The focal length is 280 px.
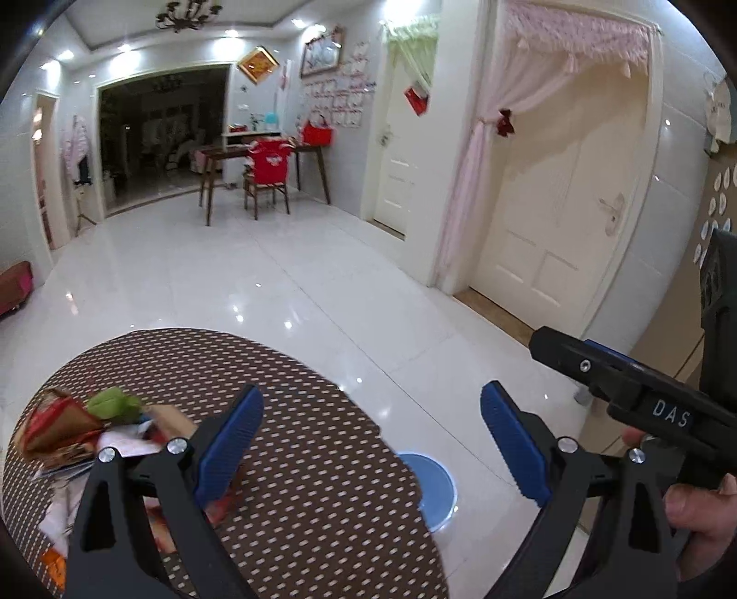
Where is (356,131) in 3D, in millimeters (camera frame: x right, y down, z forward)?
(-153, -1781, 2455)

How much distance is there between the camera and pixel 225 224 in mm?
2443

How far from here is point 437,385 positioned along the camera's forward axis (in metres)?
1.23

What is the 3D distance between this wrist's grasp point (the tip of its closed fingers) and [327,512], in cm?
15.1

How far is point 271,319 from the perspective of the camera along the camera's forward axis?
1.44m

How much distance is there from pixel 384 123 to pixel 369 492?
2.81 metres

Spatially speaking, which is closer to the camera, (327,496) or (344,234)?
(327,496)

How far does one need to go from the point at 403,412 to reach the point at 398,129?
232.6cm

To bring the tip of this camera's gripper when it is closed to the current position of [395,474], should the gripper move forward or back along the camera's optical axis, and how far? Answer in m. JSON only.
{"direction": "forward", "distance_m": 0.098}

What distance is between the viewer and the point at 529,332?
1642mm

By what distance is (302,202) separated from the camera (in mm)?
3176

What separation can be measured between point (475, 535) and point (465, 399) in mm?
611

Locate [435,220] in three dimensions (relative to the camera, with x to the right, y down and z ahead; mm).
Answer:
(388, -545, 1665)

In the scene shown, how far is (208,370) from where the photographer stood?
0.29 meters

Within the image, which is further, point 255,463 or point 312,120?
point 312,120

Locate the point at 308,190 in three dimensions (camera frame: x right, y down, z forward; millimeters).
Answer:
(-824, -1530, 3402)

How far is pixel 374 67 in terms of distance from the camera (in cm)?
196.8

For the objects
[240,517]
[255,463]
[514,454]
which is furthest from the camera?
[255,463]

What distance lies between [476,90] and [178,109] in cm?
482.7

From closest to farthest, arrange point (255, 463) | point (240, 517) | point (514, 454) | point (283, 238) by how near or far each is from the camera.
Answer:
point (514, 454) → point (240, 517) → point (255, 463) → point (283, 238)

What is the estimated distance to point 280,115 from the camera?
343.6 centimetres

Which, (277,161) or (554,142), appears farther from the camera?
(277,161)

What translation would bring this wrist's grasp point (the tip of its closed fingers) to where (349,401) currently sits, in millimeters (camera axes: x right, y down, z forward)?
(-24, 64, 161)

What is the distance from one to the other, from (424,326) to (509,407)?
4.889 ft

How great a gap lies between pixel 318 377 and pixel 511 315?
5.821 ft

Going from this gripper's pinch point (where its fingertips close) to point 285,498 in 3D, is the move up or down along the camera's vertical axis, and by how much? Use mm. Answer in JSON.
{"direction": "down", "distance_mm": 125}

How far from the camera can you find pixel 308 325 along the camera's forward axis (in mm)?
1452
